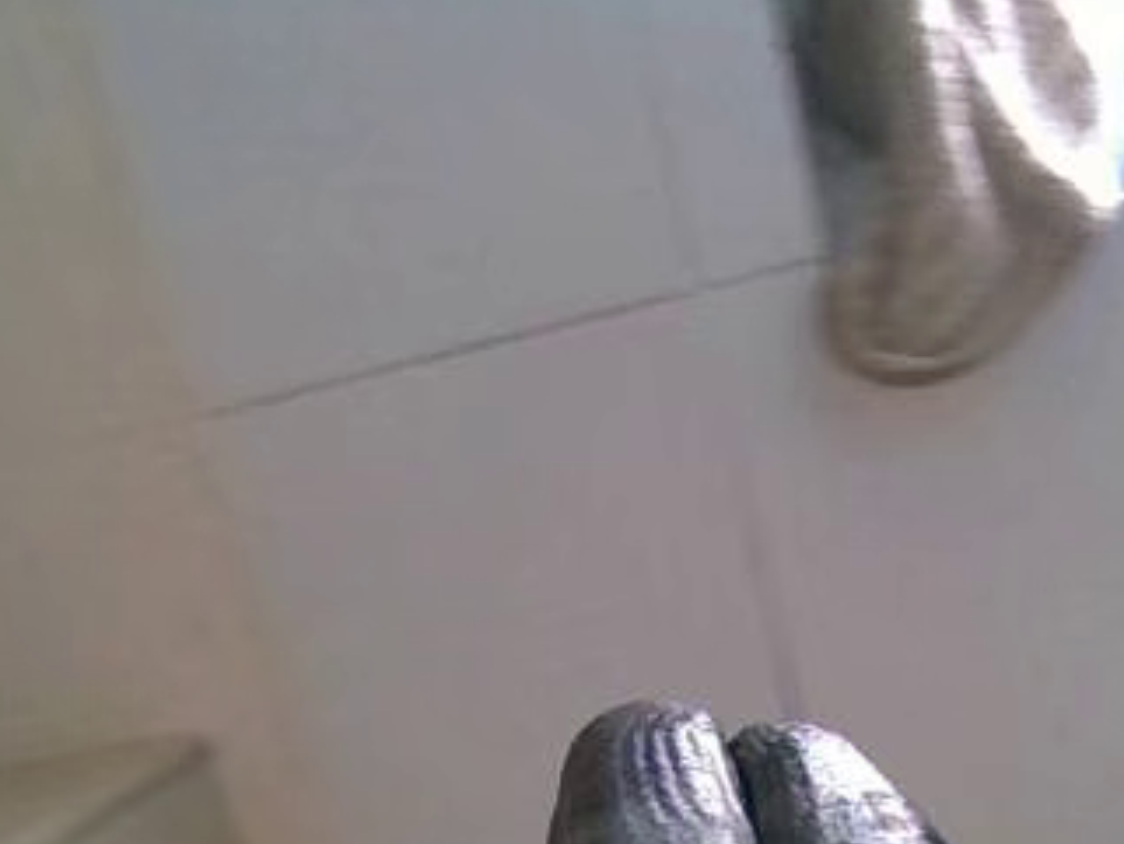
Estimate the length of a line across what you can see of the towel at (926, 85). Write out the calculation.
Physical size ~ 10.6 cm
Edge pixels: (814, 85), (1122, 85)
Apparent size = 1122 - 814 = 308 px
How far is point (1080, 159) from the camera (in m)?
0.443
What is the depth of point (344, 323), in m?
0.517
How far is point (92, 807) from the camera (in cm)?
48.9
